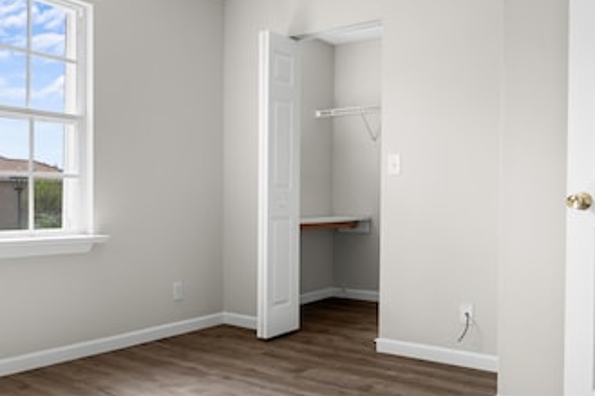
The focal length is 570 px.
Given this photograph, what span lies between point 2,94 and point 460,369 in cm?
316

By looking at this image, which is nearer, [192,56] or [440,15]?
[440,15]

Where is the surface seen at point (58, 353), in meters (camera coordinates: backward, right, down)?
(-3.41, -1.47, 0.95)

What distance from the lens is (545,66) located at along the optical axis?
264 centimetres

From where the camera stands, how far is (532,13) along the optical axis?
2673mm

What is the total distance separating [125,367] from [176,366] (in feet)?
0.98

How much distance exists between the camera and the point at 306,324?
470 cm

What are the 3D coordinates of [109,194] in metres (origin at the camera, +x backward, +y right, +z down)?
(-3.75, -1.27, -0.02)

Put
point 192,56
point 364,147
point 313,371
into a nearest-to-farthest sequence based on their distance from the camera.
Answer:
1. point 313,371
2. point 192,56
3. point 364,147

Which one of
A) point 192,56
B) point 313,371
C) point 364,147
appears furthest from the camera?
point 364,147

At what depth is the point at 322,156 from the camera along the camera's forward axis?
613 centimetres

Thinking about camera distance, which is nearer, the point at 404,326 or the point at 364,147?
the point at 404,326

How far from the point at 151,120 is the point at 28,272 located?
1378 millimetres

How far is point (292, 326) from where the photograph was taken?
4.40 m

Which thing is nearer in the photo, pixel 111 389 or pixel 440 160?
pixel 111 389

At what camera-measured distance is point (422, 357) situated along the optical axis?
371 centimetres

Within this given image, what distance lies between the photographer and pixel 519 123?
2.71 metres

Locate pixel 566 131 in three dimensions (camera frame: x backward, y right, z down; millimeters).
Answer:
(-2570, 1163, -290)

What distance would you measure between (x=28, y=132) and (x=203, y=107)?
1483 mm

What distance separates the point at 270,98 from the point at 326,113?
129 cm

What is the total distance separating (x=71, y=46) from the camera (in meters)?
3.62

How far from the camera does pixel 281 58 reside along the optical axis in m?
4.27

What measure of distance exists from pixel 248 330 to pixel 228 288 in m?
0.40
